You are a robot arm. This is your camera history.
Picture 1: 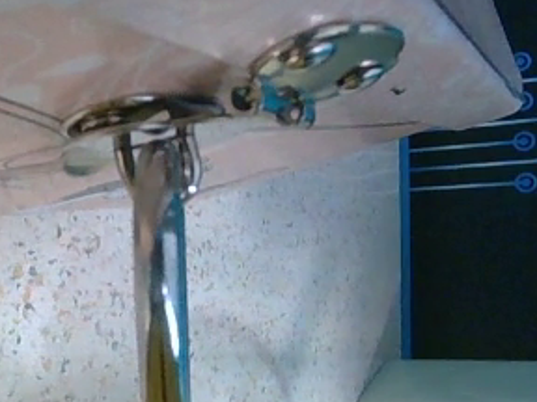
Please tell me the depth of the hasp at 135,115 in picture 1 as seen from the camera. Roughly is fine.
Around 69 millimeters.

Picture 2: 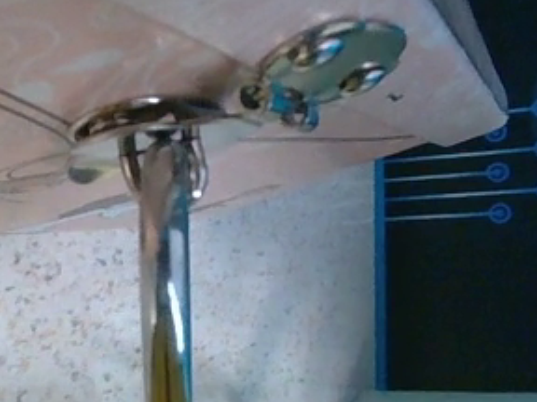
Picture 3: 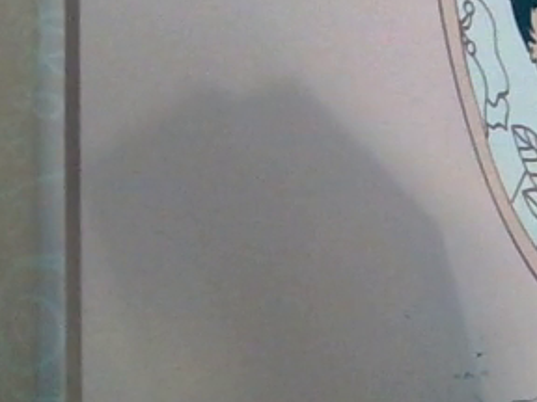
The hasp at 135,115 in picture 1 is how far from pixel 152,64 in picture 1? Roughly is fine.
Approximately 9 millimeters.

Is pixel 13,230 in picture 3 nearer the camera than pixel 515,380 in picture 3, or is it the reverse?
Going with pixel 13,230 in picture 3.

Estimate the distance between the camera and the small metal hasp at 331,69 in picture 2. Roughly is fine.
Around 68 millimeters.

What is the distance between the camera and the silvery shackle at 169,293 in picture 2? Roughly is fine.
The silvery shackle at 169,293 in picture 2 sits about 71 millimeters away.

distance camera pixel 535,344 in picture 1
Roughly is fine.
Pixel 535,344 in picture 1 sits about 621 millimeters away.

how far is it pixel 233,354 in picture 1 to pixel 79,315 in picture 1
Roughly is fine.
Around 109 millimeters, point to point.

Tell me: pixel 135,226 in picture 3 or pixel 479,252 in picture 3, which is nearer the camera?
Pixel 135,226 in picture 3, I think.

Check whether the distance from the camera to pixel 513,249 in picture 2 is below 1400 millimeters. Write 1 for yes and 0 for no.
1

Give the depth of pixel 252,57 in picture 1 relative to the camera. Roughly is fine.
The depth is 64 millimeters.

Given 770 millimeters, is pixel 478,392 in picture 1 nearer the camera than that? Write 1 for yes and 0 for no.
1

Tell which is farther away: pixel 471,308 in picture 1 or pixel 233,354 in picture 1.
It's pixel 471,308 in picture 1.

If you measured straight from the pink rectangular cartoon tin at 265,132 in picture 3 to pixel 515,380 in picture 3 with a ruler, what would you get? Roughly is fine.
~53 millimeters

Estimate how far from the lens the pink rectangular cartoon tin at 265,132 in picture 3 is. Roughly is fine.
I'd say 82 millimeters.

